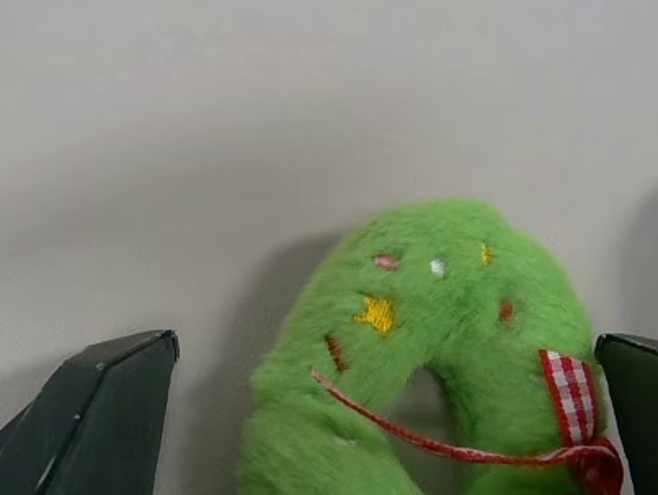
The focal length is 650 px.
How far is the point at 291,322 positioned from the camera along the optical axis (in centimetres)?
9.9

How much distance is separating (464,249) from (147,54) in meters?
0.079

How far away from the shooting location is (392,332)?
0.316 ft

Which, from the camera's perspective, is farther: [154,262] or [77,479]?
[154,262]

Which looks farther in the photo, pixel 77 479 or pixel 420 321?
pixel 420 321

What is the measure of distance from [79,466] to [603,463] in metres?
0.071

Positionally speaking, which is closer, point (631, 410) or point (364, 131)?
point (631, 410)

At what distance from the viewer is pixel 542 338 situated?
0.326ft

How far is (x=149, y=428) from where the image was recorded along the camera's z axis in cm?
8.3

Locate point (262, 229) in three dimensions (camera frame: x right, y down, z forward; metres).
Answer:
(-0.012, -0.003, 0.121)

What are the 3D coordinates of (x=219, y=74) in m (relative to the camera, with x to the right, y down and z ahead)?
(-0.023, -0.036, 0.139)

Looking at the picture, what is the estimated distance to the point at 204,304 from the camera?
0.368ft

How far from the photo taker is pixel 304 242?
121 mm

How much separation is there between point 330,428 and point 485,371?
2.7cm

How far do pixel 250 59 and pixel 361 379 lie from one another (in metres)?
0.080

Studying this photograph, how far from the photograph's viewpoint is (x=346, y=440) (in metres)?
0.087

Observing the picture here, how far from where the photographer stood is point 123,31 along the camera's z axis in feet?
0.460

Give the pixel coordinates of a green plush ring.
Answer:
[428,414]
